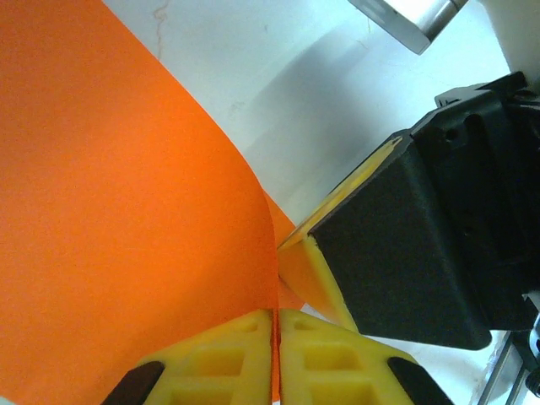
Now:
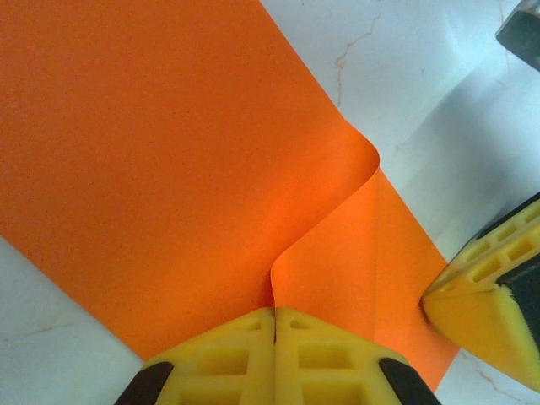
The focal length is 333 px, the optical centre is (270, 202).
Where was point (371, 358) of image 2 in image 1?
on the gripper
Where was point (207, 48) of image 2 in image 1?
out of view
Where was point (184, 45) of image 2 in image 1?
out of view
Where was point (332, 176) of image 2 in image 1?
[153, 138]
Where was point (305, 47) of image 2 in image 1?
out of view
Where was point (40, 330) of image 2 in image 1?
out of view
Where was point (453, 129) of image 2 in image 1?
[307, 88]
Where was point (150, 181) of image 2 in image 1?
out of view
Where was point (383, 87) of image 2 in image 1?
[218, 42]
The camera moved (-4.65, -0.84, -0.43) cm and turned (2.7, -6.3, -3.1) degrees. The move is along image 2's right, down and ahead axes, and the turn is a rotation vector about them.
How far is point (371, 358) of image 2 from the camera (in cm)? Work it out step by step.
Match in image 1: it moves with the camera, so can't triangulate
Depth by eye ≈ 6.4 cm
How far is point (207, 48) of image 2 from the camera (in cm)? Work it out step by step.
Match in image 1: out of view, so can't triangulate
Depth by eye ≈ 10.1 cm
